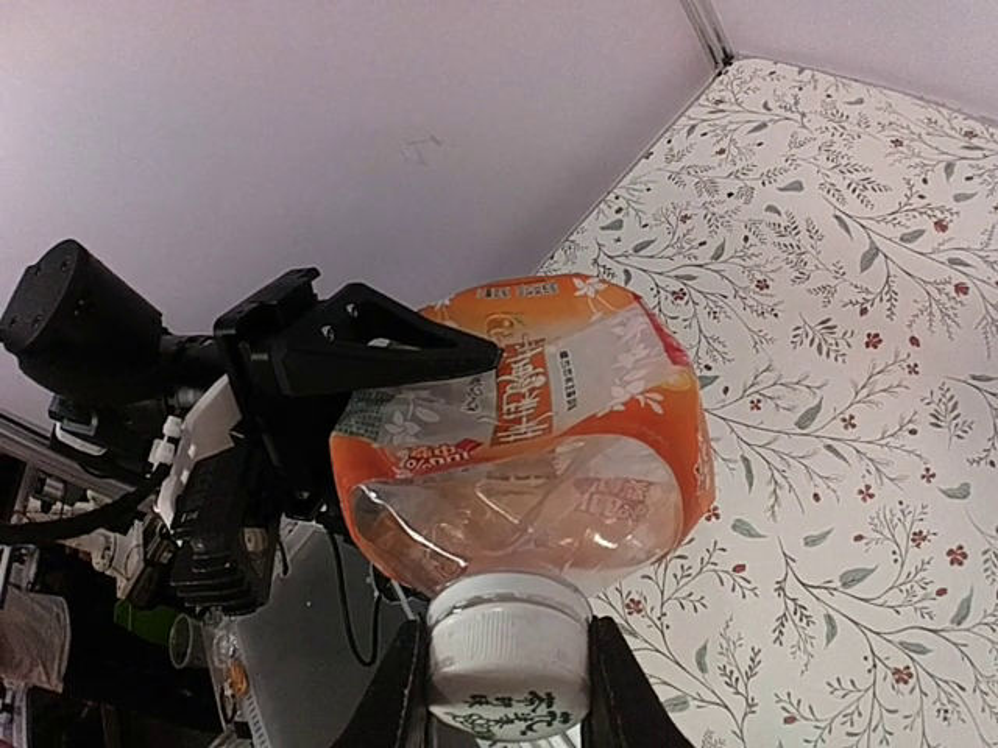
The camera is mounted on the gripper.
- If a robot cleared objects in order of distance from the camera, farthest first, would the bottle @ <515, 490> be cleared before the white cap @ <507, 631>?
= yes
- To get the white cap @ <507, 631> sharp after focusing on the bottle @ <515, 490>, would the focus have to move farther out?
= no
